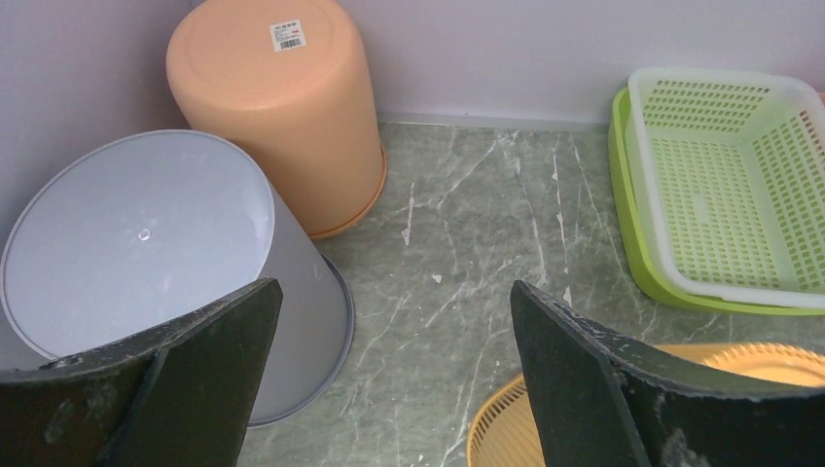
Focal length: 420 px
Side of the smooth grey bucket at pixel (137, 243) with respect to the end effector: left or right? left
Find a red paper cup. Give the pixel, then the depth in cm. not in view
